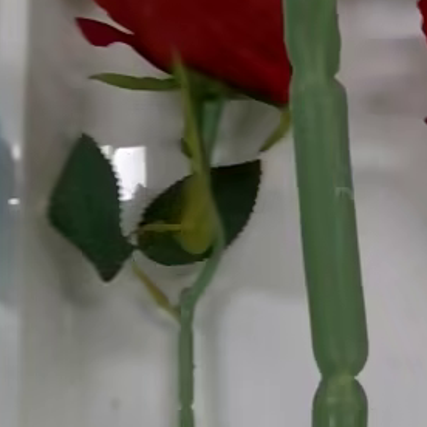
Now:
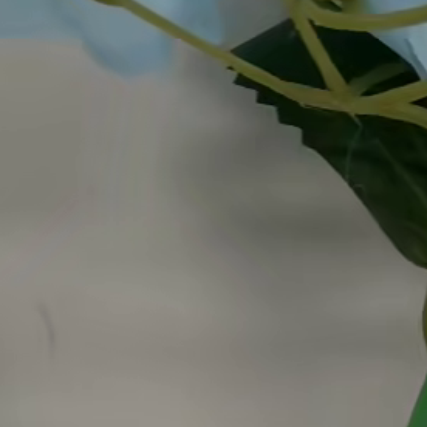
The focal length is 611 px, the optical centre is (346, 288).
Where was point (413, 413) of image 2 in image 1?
out of view
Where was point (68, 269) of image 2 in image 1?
out of view
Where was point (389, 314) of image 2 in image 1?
out of view
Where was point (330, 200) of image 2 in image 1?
out of view
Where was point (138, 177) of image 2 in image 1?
out of view
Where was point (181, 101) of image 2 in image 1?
out of view
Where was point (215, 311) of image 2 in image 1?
out of view
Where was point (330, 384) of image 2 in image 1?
out of view
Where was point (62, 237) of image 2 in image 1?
out of view
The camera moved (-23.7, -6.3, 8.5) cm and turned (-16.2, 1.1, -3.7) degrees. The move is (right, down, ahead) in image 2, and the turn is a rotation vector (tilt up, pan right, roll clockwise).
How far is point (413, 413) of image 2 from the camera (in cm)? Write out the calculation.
Match in image 1: out of view, so can't triangulate
Estimated depth ~ 15.0 cm
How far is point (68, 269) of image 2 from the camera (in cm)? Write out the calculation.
Match in image 1: out of view, so can't triangulate
Estimated depth ~ 14.6 cm
